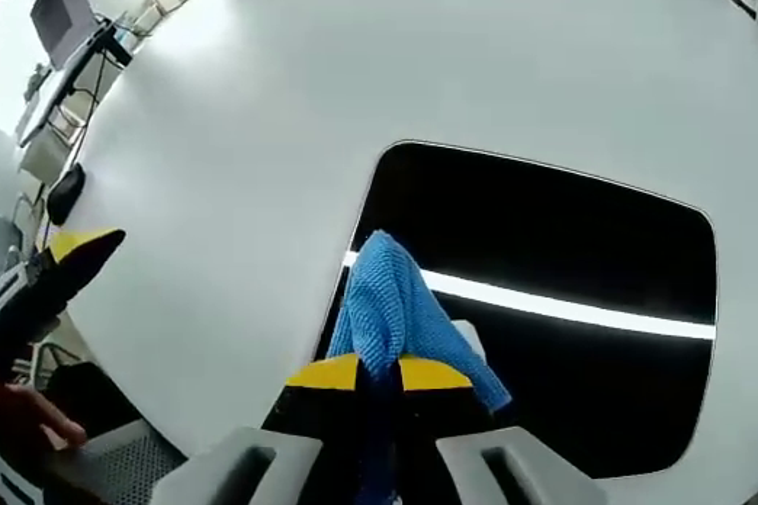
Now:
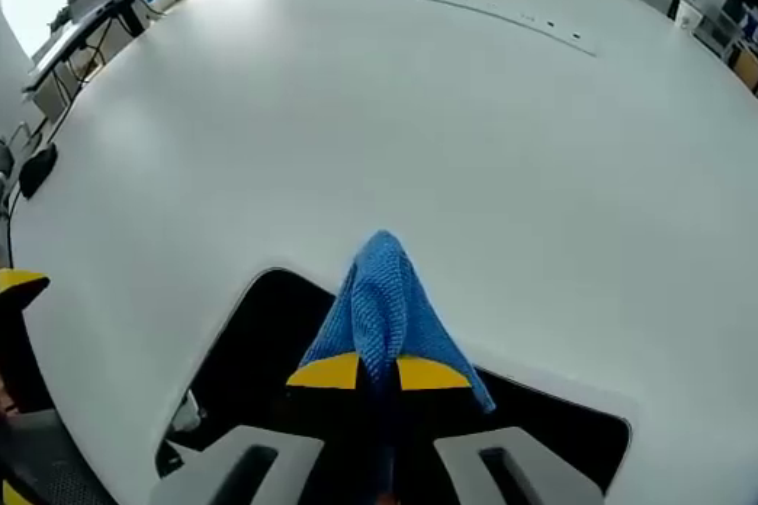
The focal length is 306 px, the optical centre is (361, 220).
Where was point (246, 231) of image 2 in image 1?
[344, 138]
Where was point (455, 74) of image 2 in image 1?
[462, 0]
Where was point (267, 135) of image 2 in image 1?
[328, 70]
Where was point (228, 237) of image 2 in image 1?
[328, 148]
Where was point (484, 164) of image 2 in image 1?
[516, 52]
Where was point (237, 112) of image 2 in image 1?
[286, 65]
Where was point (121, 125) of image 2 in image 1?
[152, 121]
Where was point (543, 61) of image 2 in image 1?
out of view
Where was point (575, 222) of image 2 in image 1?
[597, 78]
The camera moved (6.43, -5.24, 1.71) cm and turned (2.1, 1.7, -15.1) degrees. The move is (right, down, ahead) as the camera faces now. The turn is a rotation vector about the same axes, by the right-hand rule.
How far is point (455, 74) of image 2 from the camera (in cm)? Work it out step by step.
In image 1: (462, 0)
Lens distortion: too large to triangulate
Estimated depth ≈ 21.7 cm
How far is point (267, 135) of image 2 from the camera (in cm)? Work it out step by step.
In image 1: (328, 70)
Lens distortion: too large to triangulate
Estimated depth ≈ 20.4 cm
